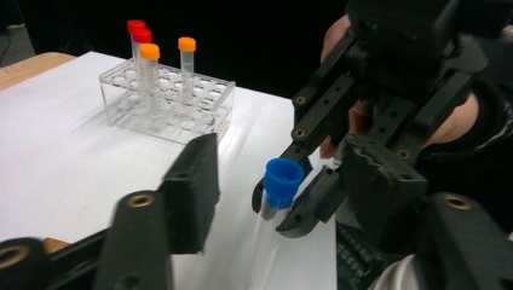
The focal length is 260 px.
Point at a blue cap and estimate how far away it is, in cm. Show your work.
Pixel: (283, 177)
Opposite edges: (283, 158), (283, 208)
Apparent span = 208 - 158 = 50 px
Physical span: about 2.3 cm
Depth = focal length * physical span / apparent span = 260 * 2.3 / 50 = 12.0 cm
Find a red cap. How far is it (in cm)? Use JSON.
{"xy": [142, 33], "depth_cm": 31.2}
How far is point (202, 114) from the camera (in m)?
0.373
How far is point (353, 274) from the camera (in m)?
0.305
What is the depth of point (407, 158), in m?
0.122
